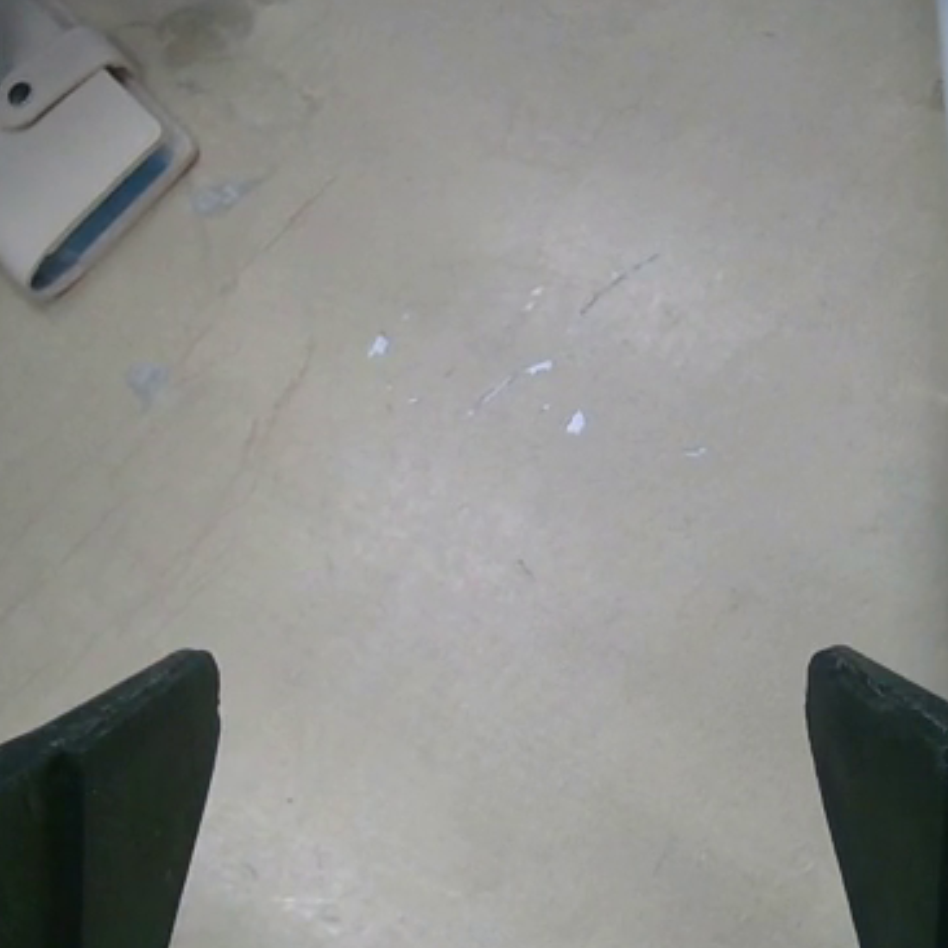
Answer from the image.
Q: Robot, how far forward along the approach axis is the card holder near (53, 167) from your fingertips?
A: Approx. 0.244 meters.
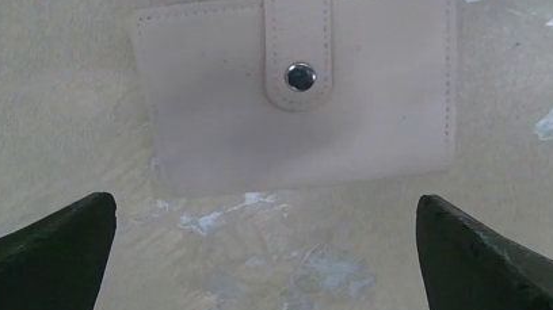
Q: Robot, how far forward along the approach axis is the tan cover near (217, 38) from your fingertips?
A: Approx. 0.051 meters.
